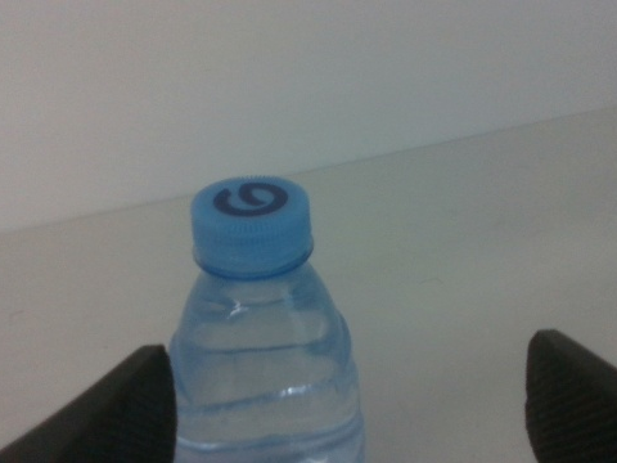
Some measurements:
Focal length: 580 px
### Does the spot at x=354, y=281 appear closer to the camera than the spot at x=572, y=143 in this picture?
yep

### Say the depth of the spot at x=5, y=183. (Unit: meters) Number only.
0.47

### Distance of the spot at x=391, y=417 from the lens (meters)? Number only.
0.31

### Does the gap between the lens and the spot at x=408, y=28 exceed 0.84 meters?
nope

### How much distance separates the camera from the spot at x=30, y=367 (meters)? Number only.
0.35

